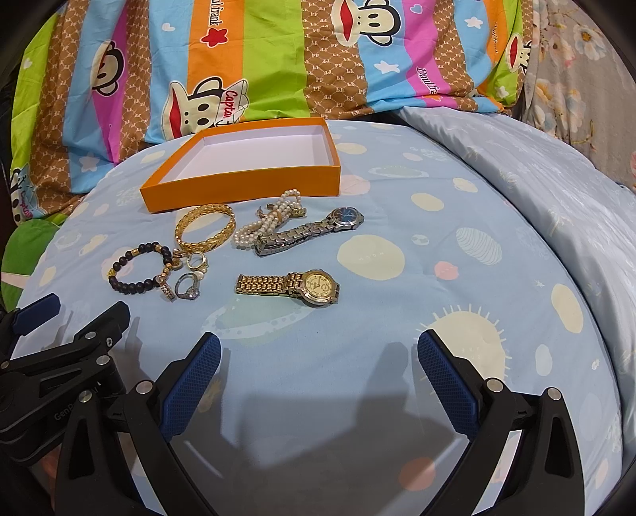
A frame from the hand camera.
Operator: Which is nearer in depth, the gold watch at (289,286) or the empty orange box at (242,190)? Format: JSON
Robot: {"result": "gold watch"}
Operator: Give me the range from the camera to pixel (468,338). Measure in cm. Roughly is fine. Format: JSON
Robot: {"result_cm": 13}
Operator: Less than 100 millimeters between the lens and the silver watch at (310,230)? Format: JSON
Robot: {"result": false}
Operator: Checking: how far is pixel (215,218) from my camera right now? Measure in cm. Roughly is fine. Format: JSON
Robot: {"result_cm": 21}
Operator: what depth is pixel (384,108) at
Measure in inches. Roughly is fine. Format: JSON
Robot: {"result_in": 18}
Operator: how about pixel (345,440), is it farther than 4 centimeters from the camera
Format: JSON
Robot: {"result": true}
